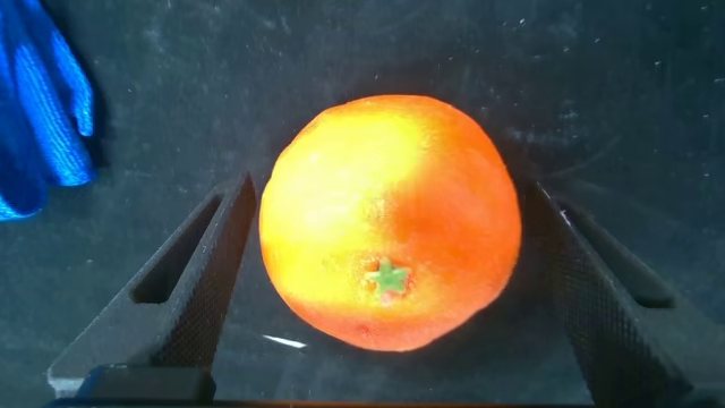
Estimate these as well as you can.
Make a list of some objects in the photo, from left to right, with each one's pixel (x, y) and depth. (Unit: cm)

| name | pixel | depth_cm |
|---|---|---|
| blue knitted glove | [47, 98] | 11.2 |
| orange fruit | [387, 222] | 8.1 |

